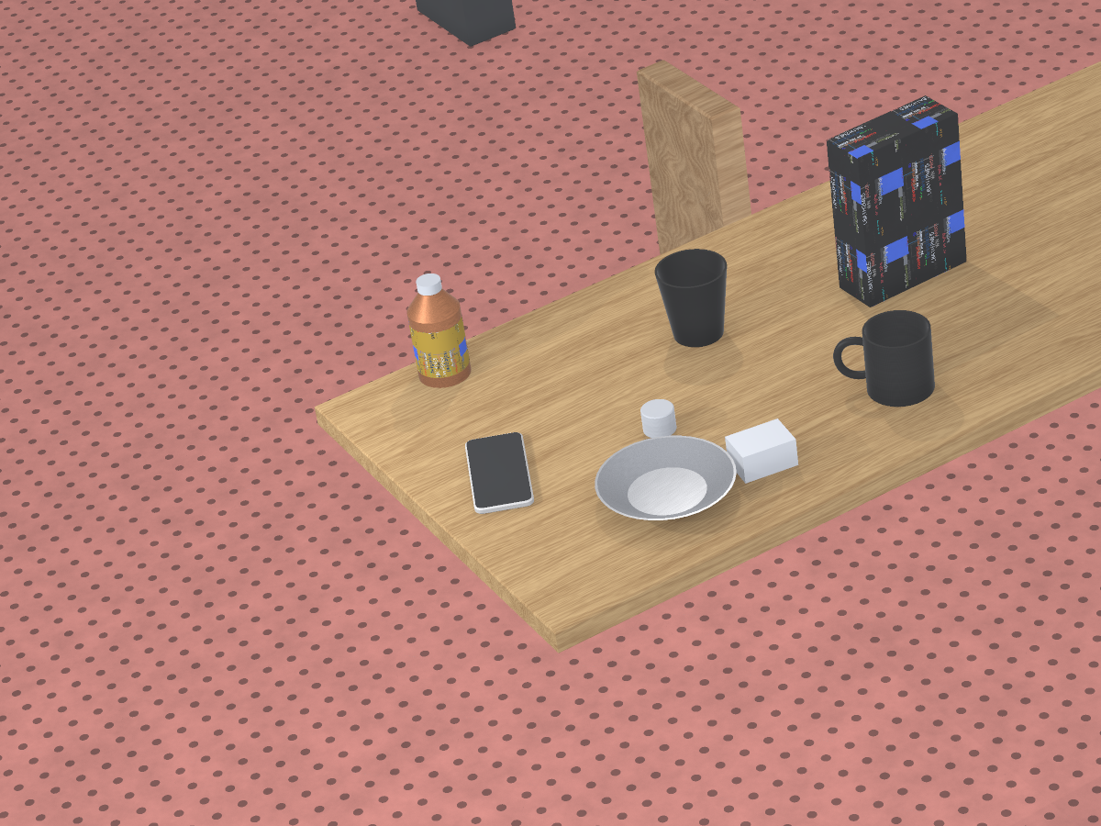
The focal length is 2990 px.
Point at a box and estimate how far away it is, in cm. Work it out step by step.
Position in the image: (897, 200)
Edge pixels: (890, 111), (906, 289)
Size in the image = √((906 − 890)² + (289 − 111)²) = 179 px
Actual size ≈ 22.7 cm
Distance = focal length × actual size / size in the image = 2990 × 22.7 / 179 = 379.2 cm
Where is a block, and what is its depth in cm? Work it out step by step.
Position in the image: (762, 451)
Edge pixels: (734, 460), (794, 439)
Size in the image = √((794 − 734)² + (460 − 439)²) = 64 px
Actual size ≈ 7.5 cm
Distance = focal length × actual size / size in the image = 2990 × 7.5 / 64 = 350.4 cm
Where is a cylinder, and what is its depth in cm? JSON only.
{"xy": [658, 418], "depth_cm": 352.9}
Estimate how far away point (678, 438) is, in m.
3.502
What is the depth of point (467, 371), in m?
3.704
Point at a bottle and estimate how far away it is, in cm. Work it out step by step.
Position in the image: (438, 335)
Edge pixels: (427, 273), (447, 386)
Size in the image = √((447 − 427)² + (386 − 273)²) = 115 px
Actual size ≈ 14.6 cm
Distance = focal length × actual size / size in the image = 2990 × 14.6 / 115 = 379.6 cm
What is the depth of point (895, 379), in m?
3.515
